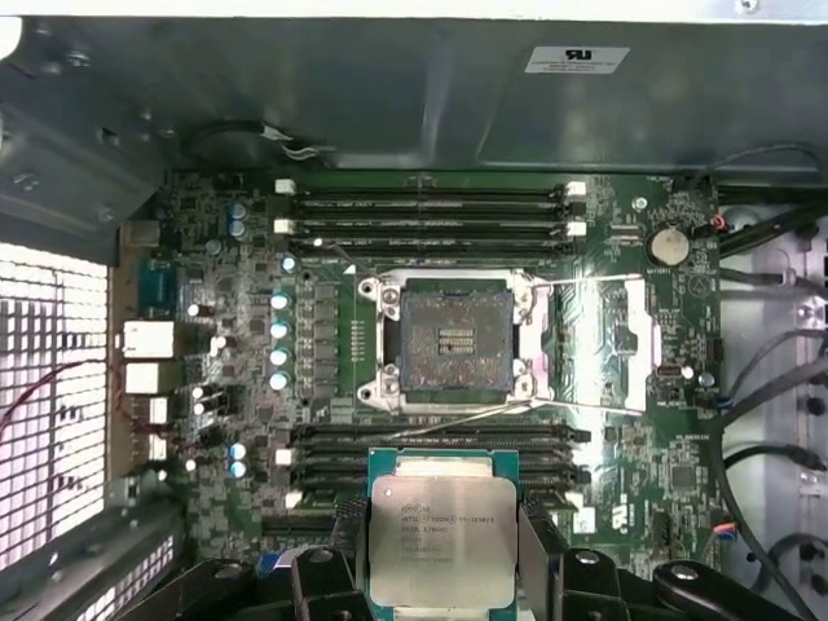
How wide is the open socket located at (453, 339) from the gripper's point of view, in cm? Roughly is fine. 8 cm.
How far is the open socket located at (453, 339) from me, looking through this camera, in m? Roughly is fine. 0.27 m.
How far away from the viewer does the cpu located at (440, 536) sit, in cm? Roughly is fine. 15 cm.
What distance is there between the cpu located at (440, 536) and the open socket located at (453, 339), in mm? 131 mm.
